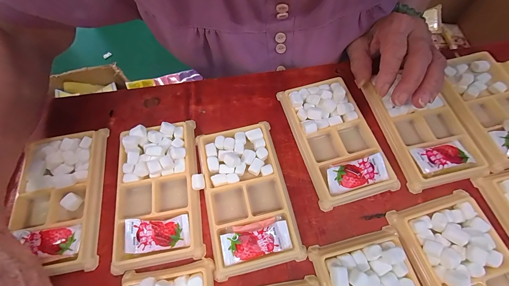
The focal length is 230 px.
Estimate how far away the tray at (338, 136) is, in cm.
23.7
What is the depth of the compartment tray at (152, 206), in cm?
21.7
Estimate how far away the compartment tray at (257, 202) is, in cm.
21.7
